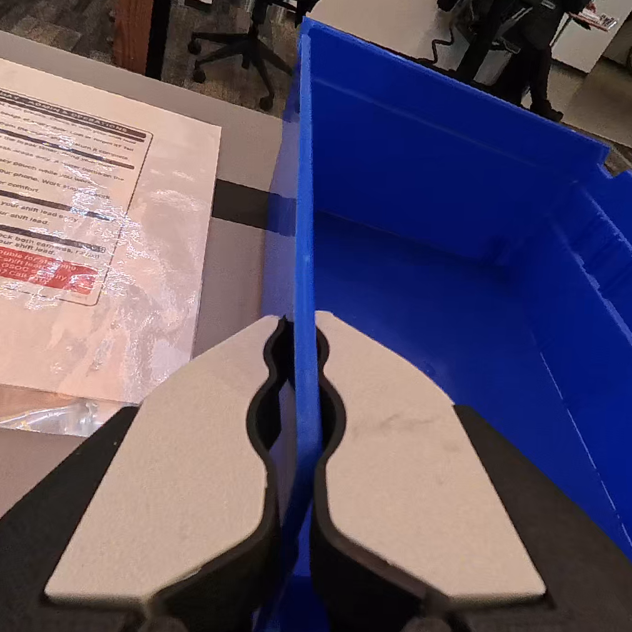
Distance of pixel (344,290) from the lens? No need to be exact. 0.29m
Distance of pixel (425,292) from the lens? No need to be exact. 0.32m
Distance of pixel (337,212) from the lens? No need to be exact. 0.35m
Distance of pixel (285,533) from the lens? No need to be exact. 0.10m
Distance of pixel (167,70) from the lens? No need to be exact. 2.56m
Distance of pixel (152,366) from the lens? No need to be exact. 0.21m
